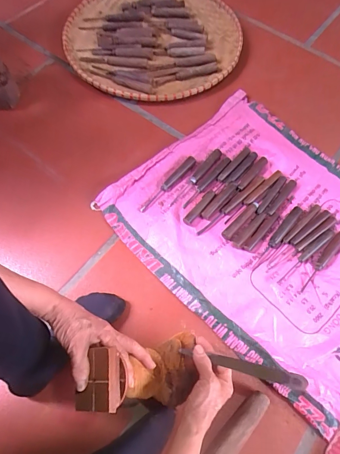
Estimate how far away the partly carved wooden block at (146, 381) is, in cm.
48.6
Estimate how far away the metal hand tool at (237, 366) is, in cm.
49.8
